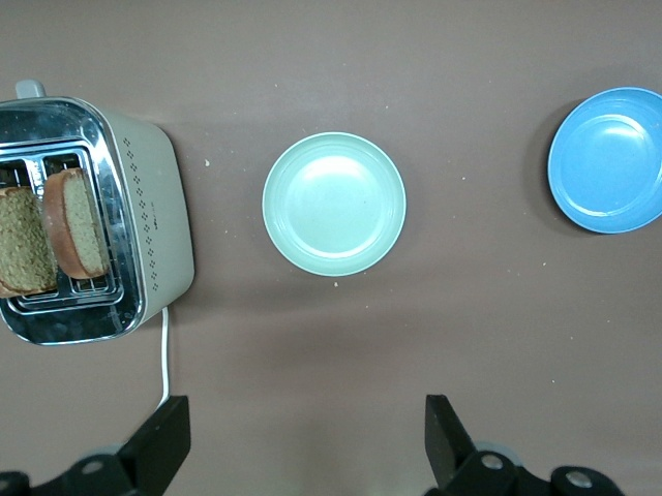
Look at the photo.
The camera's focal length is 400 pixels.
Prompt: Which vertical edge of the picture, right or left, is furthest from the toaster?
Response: Right.

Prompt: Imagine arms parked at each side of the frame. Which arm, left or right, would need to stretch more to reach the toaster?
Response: Right.

